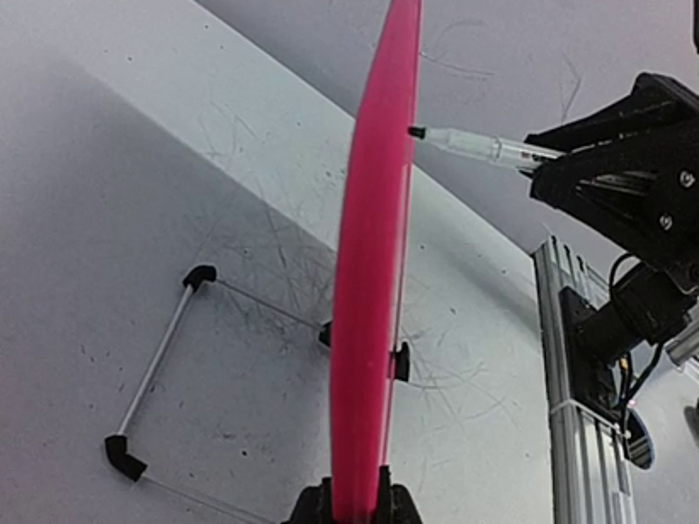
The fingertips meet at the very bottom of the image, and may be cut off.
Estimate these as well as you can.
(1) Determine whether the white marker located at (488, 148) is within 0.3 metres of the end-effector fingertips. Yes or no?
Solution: yes
